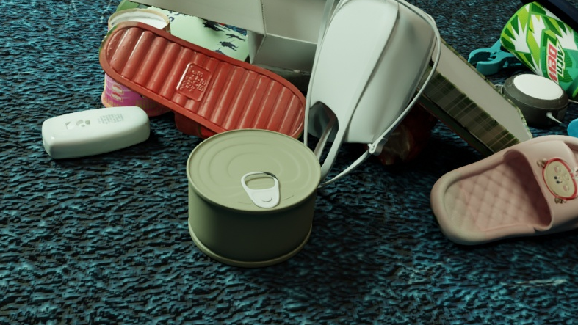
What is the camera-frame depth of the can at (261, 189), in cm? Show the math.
Edge pixels: (253, 129), (253, 266)
Physical size parallel to the image plane ≈ 13.6 cm
Apparent size = 266 - 129 = 137 px
Focal length ≈ 670 px
Depth = focal length * physical size / apparent size = 670 * 13.6 / 137 = 66.5 cm
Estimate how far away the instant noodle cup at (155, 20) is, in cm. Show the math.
Edge pixels: (155, 10), (148, 115)
Physical size parallel to the image plane ≈ 12.9 cm
Apparent size = sqrt((155 - 148)^2 + (115 - 10)^2) = 105 px
Depth = focal length * physical size / apparent size = 670 * 12.9 / 105 = 82.3 cm
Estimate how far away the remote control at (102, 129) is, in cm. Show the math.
Edge pixels: (42, 140), (149, 123)
Physical size parallel to the image plane ≈ 12.2 cm
Apparent size = sqrt((149 - 42)^2 + (140 - 123)^2) = 108 px
Depth = focal length * physical size / apparent size = 670 * 12.2 / 108 = 75.7 cm
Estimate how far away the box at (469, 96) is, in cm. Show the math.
Edge pixels: (440, 54), (532, 137)
Physical size parallel to the image plane ≈ 14.5 cm
Apparent size = sqrt((532 - 440)^2 + (137 - 54)^2) = 124 px
Depth = focal length * physical size / apparent size = 670 * 14.5 / 124 = 78.3 cm
